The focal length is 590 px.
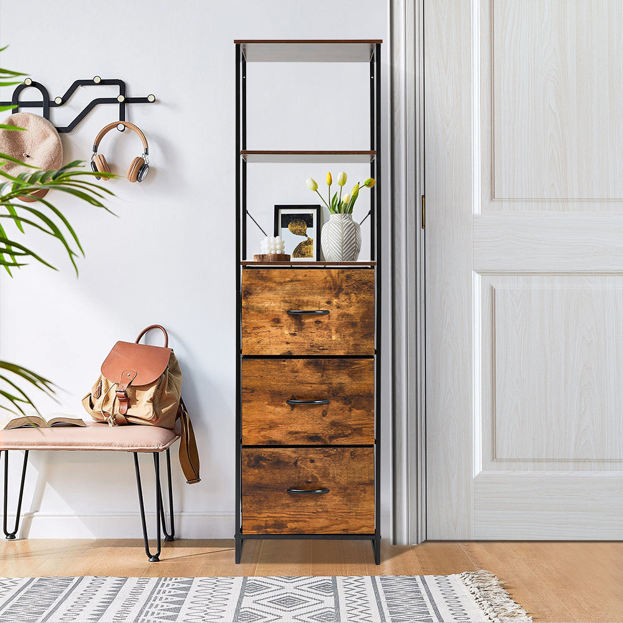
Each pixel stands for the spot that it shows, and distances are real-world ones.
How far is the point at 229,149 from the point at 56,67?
674 mm

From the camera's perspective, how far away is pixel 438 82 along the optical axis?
6.81 feet

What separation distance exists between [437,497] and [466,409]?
0.32m

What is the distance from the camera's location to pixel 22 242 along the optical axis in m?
2.08

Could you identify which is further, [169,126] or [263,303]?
[169,126]

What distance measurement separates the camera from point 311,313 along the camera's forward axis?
5.78 feet

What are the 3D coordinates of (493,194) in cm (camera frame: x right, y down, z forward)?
(64, -41, 207)

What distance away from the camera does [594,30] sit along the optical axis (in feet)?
6.79

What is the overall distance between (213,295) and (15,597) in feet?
3.52

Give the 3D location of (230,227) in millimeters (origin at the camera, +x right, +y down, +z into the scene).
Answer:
(-289, -300, 2096)

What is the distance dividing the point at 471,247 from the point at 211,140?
994mm

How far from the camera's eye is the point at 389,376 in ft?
6.82

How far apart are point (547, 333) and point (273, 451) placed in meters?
1.04

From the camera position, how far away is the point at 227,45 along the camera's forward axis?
208 centimetres

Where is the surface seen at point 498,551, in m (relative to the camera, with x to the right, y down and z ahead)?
(0.62, 0.79, 1.95)

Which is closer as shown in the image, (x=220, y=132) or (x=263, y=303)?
(x=263, y=303)

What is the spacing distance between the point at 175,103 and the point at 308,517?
1.47 m

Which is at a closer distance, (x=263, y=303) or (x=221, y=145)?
(x=263, y=303)

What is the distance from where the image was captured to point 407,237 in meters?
2.06

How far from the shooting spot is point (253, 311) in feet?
5.79

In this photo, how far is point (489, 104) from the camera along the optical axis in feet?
6.78
